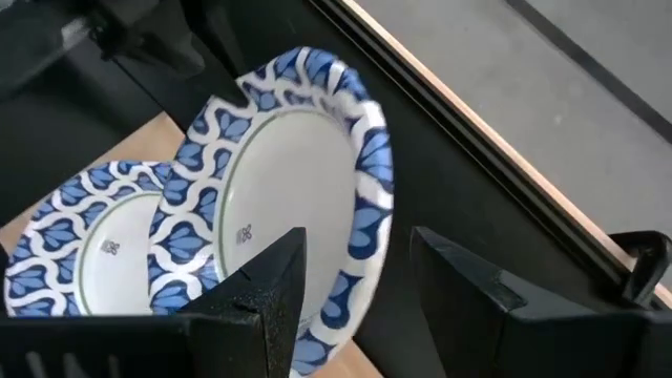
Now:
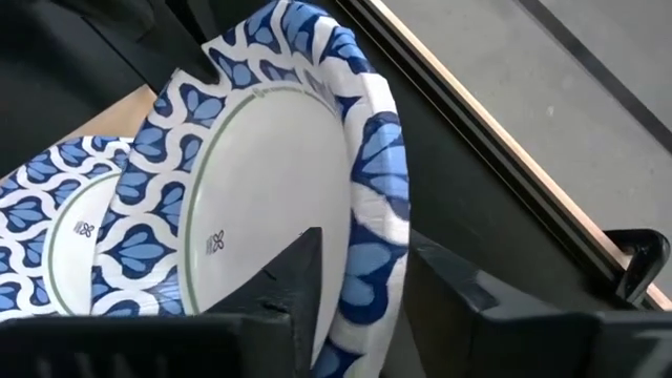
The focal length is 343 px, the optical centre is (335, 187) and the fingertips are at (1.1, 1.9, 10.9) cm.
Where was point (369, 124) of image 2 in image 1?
[367, 135]
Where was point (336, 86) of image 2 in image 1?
[345, 109]
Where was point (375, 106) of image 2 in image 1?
[371, 122]
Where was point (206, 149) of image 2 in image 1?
[234, 160]
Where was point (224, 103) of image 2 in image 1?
[250, 123]
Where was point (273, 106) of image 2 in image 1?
[291, 124]
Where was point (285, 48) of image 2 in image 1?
[305, 83]
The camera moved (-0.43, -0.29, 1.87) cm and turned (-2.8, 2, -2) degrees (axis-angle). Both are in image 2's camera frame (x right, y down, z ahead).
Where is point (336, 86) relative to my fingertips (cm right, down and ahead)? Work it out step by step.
Same point in image 1: (345, 109)
Lens distortion: small
Corrected for the turn = (345, 109) rotated by (2.8, -2, 2) degrees = (336, 91)
Shift in y = 91 − 86 = 5 px, too small to triangulate
Depth by eye ≈ 10.4 cm
Right of the camera = (x − centre x) × depth / focal length = (336 − 335) × 10.4 / 343 = 0.0 cm
Down from the camera = (y − centre y) × depth / focal length = (86 − 187) × 10.4 / 343 = -3.1 cm
Offset = (right, down, depth) − fingertips = (0.0, -3.1, 10.4) − (1.1, 1.9, 10.9) = (-1.1, -5.0, -0.5) cm
Is that point where the fingertips would close? no
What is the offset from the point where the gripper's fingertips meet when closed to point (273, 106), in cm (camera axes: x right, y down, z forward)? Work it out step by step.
Same point in image 1: (291, 124)
Lens distortion: small
Corrected for the turn = (291, 124) rotated by (2.8, -2, 2) degrees = (281, 104)
Shift in x = 281 − 273 = 8 px, too small to triangulate
Depth by eye ≈ 16.1 cm
Right of the camera = (x − centre x) × depth / focal length = (273 − 335) × 16.1 / 343 = -2.9 cm
Down from the camera = (y − centre y) × depth / focal length = (106 − 187) × 16.1 / 343 = -3.8 cm
Offset = (right, down, depth) − fingertips = (-2.9, -3.8, 16.1) − (1.1, 1.9, 10.9) = (-4.0, -5.7, 5.2) cm
Is that point where the fingertips would close? no
